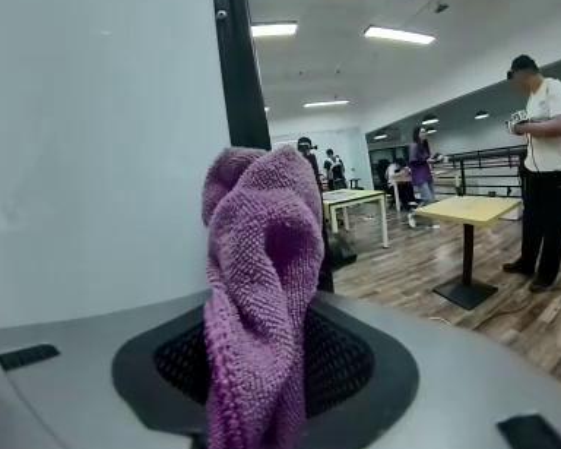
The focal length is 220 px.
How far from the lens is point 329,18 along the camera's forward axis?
256.7 cm

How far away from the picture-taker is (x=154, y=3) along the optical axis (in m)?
0.082

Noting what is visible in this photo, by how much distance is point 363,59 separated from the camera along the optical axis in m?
3.862

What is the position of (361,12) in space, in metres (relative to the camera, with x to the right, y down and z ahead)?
(1.357, -3.277, 2.409)

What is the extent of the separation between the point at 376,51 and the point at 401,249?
13.113 ft

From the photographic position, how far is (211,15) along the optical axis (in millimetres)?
90

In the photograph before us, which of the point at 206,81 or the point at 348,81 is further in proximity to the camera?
the point at 348,81

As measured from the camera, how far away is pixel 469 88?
8.744 feet

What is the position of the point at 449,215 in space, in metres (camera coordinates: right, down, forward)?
(1.120, -0.018, 1.284)

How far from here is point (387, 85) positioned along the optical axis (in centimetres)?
396.4

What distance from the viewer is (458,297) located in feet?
4.880

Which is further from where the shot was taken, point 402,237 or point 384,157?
point 384,157

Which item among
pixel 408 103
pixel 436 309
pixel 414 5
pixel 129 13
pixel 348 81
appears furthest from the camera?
pixel 348 81

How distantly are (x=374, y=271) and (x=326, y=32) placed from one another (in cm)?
392.1

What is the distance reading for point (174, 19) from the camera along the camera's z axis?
0.286ft

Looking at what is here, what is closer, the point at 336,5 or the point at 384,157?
the point at 336,5

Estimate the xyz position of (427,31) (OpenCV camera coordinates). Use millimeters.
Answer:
(2684, -3241, 2558)

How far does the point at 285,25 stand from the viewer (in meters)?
1.820

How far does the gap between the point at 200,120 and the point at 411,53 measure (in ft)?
17.136

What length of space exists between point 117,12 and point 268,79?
5730 millimetres

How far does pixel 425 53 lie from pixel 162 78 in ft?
16.725

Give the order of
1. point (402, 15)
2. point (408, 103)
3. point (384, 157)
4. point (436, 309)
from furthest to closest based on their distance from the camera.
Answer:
point (384, 157)
point (408, 103)
point (402, 15)
point (436, 309)

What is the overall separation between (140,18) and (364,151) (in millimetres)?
5444
